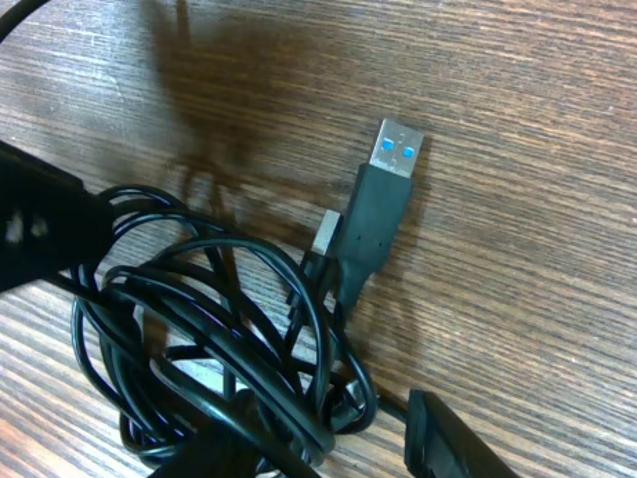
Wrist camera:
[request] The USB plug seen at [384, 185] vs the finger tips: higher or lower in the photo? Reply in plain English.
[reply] In the photo, the USB plug seen at [384, 185] appears higher than the finger tips.
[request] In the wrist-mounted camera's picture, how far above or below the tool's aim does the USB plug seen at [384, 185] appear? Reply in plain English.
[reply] Around 3.7cm up, I think.
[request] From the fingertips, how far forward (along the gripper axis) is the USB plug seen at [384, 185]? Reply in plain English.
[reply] 4.1cm in the pointing direction.
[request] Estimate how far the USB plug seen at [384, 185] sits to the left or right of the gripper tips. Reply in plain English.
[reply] For the USB plug seen at [384, 185]: 1.2cm right.
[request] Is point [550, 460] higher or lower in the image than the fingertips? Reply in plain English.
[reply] In the image, point [550, 460] appears lower than the fingertips.
